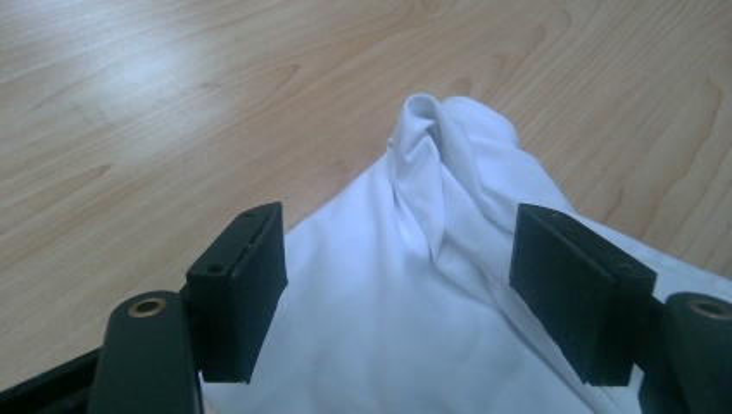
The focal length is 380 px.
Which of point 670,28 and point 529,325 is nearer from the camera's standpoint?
point 529,325

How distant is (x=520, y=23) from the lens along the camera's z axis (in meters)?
0.240

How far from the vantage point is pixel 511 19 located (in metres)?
0.240

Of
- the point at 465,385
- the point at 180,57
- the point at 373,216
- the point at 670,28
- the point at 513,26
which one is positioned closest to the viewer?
the point at 465,385

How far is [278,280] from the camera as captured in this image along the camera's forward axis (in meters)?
0.093

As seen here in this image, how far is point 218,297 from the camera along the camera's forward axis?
66 millimetres

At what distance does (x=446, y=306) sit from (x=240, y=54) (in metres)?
0.158

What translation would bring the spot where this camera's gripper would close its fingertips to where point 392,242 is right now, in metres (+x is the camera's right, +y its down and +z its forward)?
(0.000, 0.006, 0.028)

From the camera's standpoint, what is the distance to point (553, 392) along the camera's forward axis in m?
0.124

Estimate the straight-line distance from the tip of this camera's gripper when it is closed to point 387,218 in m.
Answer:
0.030

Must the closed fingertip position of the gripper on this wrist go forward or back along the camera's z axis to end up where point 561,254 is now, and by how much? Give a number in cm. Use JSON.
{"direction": "back", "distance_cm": 3.8}

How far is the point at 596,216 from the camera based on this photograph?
0.542 ft

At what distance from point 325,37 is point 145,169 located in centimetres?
11.8

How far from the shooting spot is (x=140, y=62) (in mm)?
180

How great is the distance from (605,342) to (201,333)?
0.071 m

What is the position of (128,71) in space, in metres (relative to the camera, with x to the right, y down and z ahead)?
(-0.113, -0.064, 0.176)

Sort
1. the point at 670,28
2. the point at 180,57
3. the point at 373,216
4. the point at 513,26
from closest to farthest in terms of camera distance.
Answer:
the point at 373,216 < the point at 180,57 < the point at 513,26 < the point at 670,28

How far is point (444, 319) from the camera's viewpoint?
13.2 centimetres

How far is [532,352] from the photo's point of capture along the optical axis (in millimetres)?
131

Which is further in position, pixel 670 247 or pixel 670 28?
pixel 670 28

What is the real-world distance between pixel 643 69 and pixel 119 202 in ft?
0.952

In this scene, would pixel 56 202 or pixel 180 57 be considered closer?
pixel 56 202

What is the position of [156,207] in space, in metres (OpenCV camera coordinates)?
(-0.080, 0.000, 0.142)

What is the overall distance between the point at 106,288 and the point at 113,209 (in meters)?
0.031

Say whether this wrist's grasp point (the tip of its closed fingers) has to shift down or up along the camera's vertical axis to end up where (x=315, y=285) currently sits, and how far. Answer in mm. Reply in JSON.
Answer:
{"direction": "down", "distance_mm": 20}

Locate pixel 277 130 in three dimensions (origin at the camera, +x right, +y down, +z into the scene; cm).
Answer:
(-4.0, -3.5, 16.8)

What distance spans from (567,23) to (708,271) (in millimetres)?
175
